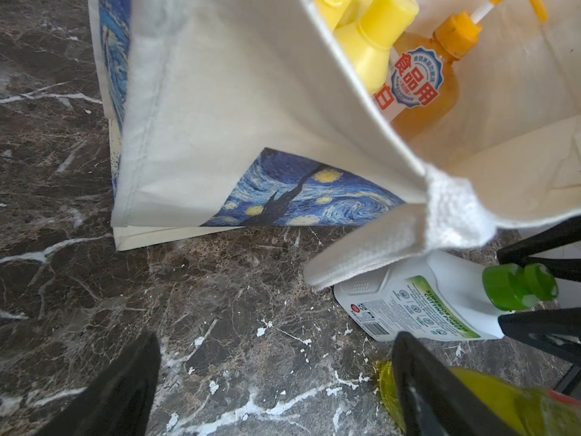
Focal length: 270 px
When the gripper slides sideways to push the big yellow bottle located at 416,97, which side of the gripper trails, left or right, from the camera's view? -> left
Would cropping away the left half of this picture keep the big yellow bottle located at 416,97 in view? -> yes
